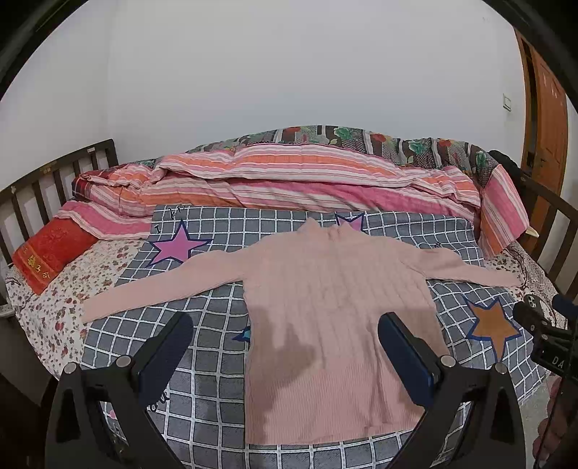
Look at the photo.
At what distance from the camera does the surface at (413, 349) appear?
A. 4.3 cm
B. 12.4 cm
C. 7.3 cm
C.
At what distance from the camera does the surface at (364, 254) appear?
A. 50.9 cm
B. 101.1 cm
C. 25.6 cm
A.
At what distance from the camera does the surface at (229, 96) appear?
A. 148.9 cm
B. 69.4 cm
B.
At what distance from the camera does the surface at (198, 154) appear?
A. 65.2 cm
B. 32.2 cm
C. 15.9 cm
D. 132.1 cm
A.
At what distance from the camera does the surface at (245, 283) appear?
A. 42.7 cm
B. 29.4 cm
A.
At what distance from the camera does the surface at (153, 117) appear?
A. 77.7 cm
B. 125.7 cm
A.
